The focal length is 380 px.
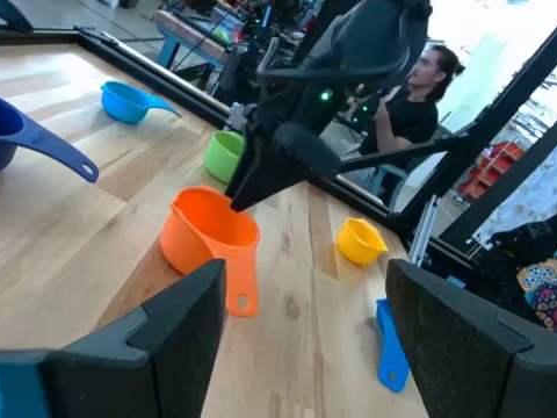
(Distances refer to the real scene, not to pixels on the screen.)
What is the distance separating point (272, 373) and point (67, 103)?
417 millimetres

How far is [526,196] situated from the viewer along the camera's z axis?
3021 mm

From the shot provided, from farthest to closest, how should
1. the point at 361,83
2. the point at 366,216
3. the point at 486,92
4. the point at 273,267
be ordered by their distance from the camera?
the point at 486,92 > the point at 366,216 > the point at 273,267 > the point at 361,83

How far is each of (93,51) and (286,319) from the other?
61.5 cm

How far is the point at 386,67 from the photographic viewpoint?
0.276 metres

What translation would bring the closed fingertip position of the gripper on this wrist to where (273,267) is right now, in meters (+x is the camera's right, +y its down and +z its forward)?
(-0.016, 0.047, 0.323)

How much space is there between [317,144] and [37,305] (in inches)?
8.81

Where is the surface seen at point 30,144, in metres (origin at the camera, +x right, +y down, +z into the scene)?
(-0.197, -0.051, 0.296)

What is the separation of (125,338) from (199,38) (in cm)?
182.2

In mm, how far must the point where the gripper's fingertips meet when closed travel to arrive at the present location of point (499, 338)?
54

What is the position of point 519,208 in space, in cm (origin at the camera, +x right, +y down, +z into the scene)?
(200.3, -0.4, 310.8)

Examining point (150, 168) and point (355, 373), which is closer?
point (355, 373)

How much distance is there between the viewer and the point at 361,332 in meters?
0.421

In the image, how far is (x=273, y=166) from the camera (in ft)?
1.145

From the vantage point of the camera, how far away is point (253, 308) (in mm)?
294

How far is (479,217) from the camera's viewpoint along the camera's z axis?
352.3cm

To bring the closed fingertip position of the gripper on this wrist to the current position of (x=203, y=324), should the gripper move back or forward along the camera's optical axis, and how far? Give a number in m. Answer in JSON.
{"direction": "back", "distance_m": 0.026}

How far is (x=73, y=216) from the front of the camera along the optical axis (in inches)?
12.78

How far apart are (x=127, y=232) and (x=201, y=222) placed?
0.229 feet

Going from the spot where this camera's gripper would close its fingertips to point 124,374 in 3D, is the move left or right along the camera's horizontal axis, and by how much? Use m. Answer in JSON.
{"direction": "left", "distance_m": 0.030}

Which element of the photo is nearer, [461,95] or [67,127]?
[67,127]

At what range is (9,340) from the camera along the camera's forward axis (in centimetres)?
21.5

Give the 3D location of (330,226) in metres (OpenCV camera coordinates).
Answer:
(0.086, 0.030, 0.628)

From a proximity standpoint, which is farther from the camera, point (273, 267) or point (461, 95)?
point (461, 95)

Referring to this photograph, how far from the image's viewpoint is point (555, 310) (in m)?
2.558

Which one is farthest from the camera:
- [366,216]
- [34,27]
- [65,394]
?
[366,216]

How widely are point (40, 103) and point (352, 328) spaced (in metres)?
0.447
